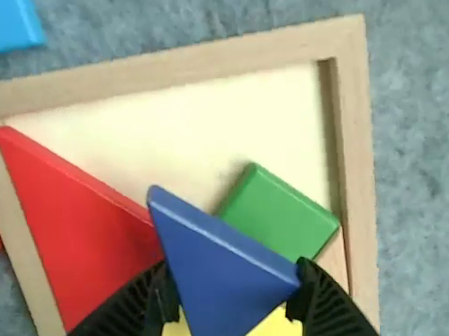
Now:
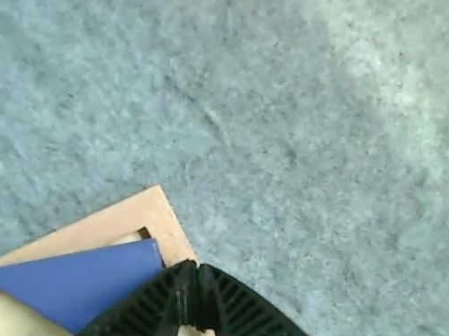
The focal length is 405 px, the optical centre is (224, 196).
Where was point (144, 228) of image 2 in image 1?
[331, 60]
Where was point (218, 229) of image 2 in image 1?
[392, 85]
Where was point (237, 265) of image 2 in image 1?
[396, 128]
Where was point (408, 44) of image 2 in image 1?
out of view
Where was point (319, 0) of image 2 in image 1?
out of view
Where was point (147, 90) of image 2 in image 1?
out of view
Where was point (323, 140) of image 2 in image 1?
out of view
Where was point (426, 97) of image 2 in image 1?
out of view
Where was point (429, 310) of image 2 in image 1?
out of view
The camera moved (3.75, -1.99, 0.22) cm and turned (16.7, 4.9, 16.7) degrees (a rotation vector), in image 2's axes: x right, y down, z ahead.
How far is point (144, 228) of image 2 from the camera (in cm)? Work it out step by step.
Match in image 1: (331, 60)
Lens distortion: small
Without the rotation = (331, 60) rotated by (-16.7, -4.9, -16.7) degrees = (266, 164)
Disparity in x = 266 - 144 = 122 px
Pixels from centre = 266 - 224 = 42 px
Depth = (focal length · move right - pixels from centre · move ahead) / disparity = (405 · 3.75 - 42 · 0.22) / 122 = (1518.75 - 9.24) / 122 = 1509.51 / 122 = 12.4 cm
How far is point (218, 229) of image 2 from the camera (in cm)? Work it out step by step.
Match in image 1: (392, 85)
Lens distortion: small
Without the rotation = (392, 85) rotated by (-16.7, -4.9, -16.7) degrees = (327, 170)
Disparity in x = 327 - 218 = 109 px
Pixels from centre = 327 - 224 = 103 px
Depth = (focal length · move right - pixels from centre · move ahead) / disparity = (405 · 3.75 - 103 · 0.22) / 109 = (1518.75 - 22.66) / 109 = 1496.09 / 109 = 13.7 cm
